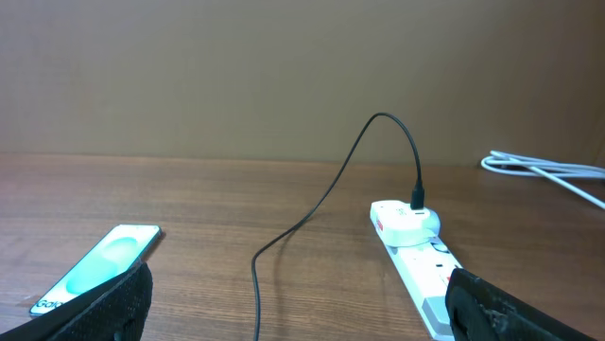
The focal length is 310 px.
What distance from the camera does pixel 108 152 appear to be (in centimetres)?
68.7

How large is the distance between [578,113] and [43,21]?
3.348ft

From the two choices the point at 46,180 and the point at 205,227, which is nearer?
the point at 205,227

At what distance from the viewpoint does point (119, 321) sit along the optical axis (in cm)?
7.9

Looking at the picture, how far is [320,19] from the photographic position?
0.54 metres

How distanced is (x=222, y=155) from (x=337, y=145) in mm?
247

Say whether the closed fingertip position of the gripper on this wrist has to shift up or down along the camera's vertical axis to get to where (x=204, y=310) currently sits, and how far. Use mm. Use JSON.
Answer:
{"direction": "down", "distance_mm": 108}

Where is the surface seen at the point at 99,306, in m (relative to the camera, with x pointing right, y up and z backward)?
(-0.046, -0.032, -0.071)

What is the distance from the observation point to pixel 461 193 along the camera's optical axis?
1.724 feet

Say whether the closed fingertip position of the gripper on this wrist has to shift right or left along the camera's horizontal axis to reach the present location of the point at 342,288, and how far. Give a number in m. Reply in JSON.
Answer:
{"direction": "right", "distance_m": 0.048}

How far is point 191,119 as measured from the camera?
25.05 inches

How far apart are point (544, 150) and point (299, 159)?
0.49 meters

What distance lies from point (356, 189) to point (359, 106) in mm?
170

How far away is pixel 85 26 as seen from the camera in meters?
0.57

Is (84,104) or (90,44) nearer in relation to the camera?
(90,44)

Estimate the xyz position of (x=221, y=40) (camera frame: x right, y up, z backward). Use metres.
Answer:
(-0.143, 0.238, -0.563)

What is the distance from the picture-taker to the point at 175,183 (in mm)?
563

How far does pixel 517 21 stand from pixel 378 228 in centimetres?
44.1

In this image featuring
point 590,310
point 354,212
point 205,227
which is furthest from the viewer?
point 354,212

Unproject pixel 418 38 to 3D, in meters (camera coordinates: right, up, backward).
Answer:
(0.209, 0.230, -0.536)

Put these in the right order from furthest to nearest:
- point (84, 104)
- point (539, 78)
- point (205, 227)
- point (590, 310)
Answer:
point (84, 104) → point (539, 78) → point (205, 227) → point (590, 310)

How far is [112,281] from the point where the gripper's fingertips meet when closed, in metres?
0.05

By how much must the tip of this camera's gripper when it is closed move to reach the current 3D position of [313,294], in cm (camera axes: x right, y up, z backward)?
(1.5, -9.8, -23.4)

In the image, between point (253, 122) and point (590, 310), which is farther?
point (253, 122)

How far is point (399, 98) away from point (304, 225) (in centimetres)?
31.7

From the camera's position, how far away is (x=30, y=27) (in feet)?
1.91

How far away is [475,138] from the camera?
60.6 centimetres
